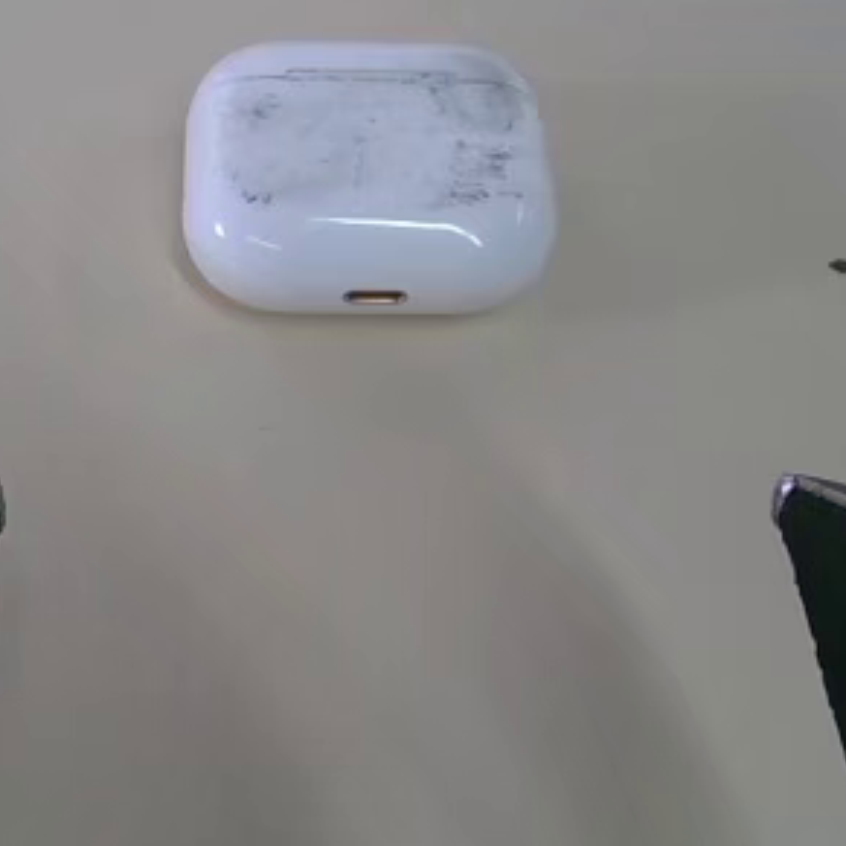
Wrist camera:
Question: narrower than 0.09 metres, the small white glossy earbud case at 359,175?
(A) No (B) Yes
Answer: B

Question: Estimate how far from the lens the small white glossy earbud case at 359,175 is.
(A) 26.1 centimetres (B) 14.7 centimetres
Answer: B

